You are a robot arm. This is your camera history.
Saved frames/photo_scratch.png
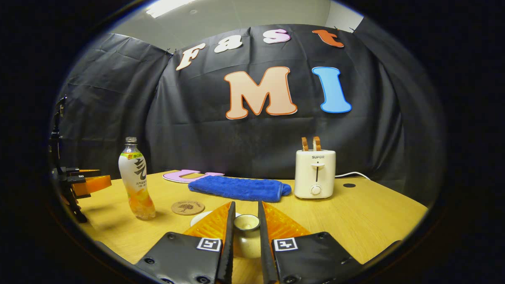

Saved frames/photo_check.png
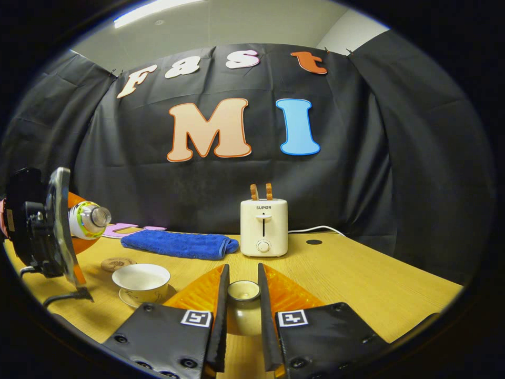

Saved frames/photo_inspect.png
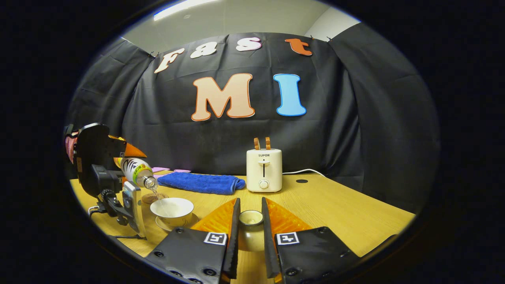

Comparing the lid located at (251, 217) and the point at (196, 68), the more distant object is the point at (196, 68).
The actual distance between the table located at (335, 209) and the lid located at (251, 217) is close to 0.266 metres.
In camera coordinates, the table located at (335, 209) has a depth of 0.234 metres.
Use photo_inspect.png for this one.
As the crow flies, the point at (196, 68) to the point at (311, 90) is 0.824 metres.
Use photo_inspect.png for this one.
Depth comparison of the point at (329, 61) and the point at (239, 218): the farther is the point at (329, 61).
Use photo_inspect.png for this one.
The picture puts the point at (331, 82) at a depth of 0.569 metres.
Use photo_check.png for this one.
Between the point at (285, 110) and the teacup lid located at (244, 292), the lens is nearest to the teacup lid located at (244, 292).
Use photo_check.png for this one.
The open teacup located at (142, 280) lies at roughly 0.173 metres from the camera.
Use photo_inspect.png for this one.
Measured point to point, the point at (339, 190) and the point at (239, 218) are 0.412 metres apart.
